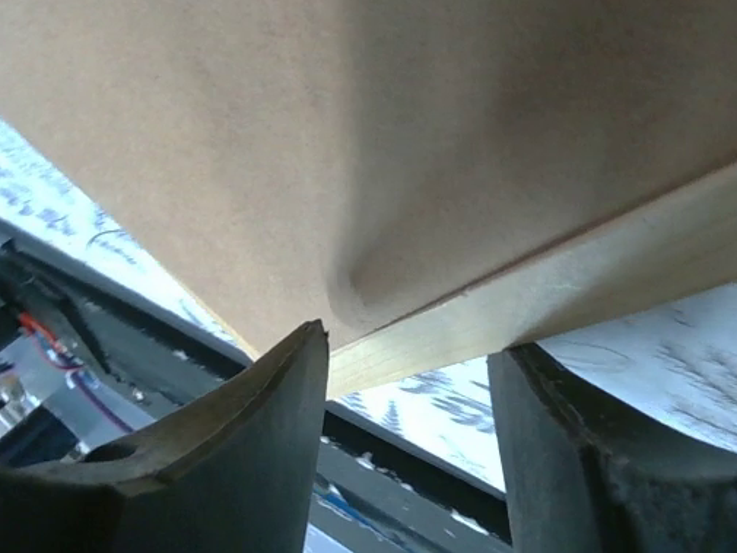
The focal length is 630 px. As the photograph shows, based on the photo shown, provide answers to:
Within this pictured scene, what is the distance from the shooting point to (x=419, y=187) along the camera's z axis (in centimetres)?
12.0

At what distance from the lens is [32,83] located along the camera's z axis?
188 mm

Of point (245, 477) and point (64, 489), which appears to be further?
point (245, 477)

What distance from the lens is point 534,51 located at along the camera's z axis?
0.085 meters

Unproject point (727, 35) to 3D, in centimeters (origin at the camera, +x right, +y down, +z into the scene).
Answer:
(4.1, -2.8, 6.9)

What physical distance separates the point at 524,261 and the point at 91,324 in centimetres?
32.8

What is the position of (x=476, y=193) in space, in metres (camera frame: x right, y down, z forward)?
(0.020, -0.015, 0.112)

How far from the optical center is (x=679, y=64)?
75 millimetres

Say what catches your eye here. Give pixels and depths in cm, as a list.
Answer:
- board (371, 75): 10.6 cm
- wooden rail (412, 342): 16.2 cm

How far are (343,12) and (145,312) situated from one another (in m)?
0.256

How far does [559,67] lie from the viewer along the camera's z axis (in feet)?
0.277

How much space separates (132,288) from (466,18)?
0.241m

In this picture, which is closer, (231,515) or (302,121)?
(231,515)

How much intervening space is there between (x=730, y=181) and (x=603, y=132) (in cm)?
1.8

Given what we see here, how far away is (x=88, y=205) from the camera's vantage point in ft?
0.845

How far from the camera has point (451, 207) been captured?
0.391 feet

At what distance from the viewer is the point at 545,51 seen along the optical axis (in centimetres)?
8.4

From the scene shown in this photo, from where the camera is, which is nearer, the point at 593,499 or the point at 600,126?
the point at 593,499
